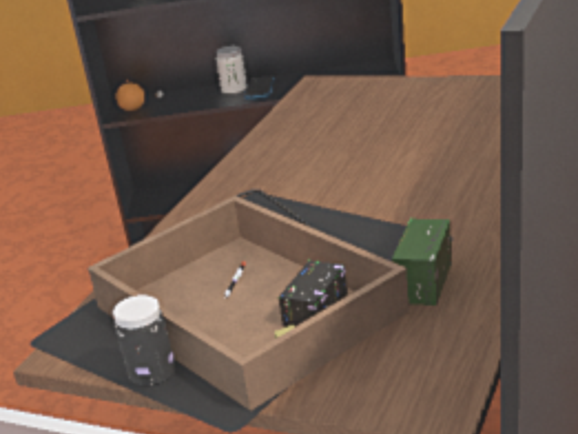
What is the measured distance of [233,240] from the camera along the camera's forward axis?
1.641 meters

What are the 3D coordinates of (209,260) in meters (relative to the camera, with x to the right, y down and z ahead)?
(-0.136, 0.073, 1.590)

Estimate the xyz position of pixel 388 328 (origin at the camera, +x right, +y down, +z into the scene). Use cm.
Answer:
(14.3, 16.0, 135.0)

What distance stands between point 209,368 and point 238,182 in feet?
2.138

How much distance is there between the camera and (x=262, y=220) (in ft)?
5.154

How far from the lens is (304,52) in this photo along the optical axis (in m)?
2.815

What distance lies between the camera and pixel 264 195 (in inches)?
70.13

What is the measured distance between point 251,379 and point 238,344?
15.6 centimetres

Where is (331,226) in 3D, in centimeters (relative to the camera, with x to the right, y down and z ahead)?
(7.2, 1.8, 164.6)

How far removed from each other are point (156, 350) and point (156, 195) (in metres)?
1.707

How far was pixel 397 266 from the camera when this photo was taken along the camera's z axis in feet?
4.439

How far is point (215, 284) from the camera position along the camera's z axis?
151.6 centimetres

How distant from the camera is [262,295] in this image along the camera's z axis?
1467 mm

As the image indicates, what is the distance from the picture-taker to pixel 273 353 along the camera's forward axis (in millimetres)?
1217

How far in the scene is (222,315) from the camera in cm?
143.0

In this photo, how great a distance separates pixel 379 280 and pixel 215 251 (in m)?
0.384
